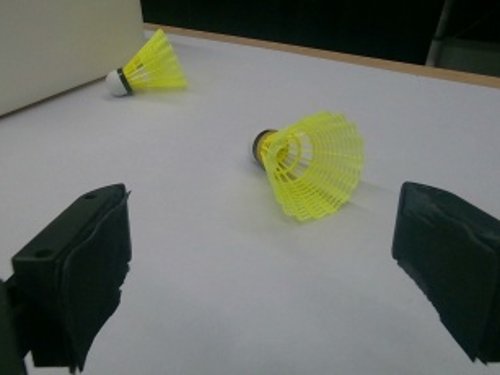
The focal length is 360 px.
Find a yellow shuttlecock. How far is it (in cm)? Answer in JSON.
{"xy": [308, 154], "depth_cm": 25.5}
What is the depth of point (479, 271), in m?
0.07
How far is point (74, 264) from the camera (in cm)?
6.4
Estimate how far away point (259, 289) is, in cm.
17.6
